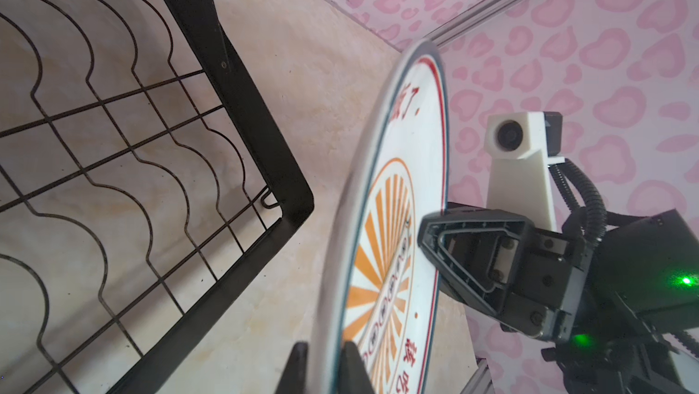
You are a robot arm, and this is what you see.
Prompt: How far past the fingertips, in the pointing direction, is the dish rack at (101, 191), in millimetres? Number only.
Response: 138

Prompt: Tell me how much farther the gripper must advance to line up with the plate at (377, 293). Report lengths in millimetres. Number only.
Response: 35

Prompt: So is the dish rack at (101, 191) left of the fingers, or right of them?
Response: left

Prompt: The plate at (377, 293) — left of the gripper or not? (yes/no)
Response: no

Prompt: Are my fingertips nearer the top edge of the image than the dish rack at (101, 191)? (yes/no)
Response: no

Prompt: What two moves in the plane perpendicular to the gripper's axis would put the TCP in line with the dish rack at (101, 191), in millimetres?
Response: 163 left; 20 down

